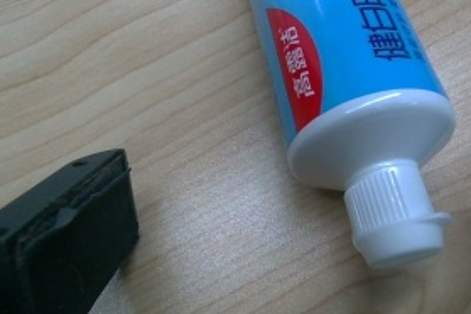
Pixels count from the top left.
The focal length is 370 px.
1. Width across the cap, please.
1.6 cm
